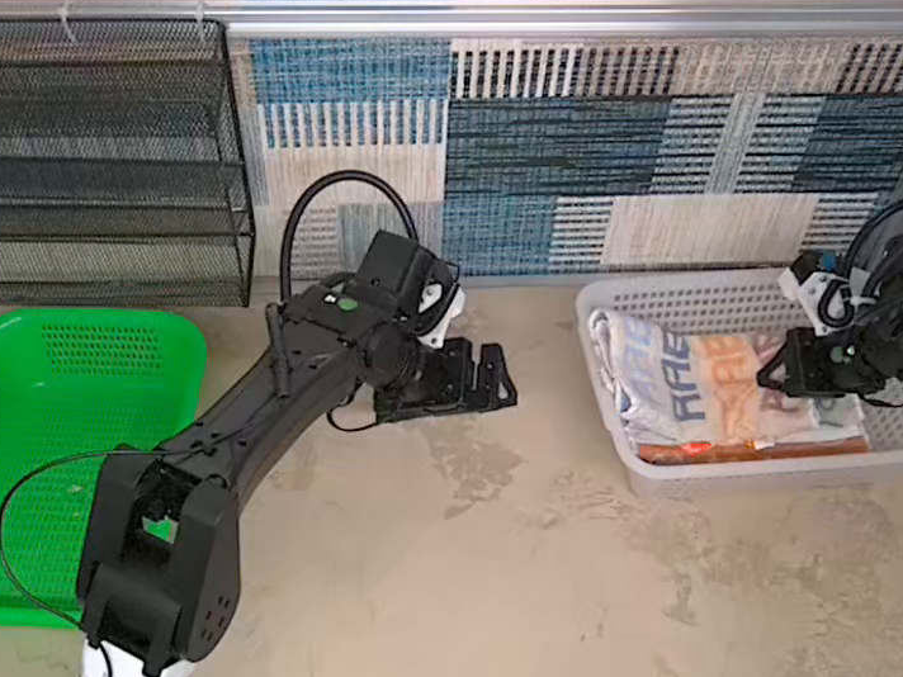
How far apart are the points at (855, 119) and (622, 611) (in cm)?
62.3
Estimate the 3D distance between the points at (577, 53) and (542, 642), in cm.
61.4
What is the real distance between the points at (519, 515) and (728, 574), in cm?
21.6
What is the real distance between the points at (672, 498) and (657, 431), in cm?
8.8
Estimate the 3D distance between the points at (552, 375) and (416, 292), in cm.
36.4
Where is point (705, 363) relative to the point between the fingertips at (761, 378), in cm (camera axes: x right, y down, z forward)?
-5.7, -1.7, 1.1
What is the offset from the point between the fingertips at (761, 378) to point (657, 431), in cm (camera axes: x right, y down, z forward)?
-12.5, 5.5, -4.5
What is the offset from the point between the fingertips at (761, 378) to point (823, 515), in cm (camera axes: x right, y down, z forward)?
5.7, 14.5, -2.1
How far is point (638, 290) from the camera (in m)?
1.08
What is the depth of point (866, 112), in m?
1.09
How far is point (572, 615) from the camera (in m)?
0.95
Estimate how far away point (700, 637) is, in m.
0.93
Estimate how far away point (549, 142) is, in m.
1.12
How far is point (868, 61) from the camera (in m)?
1.03
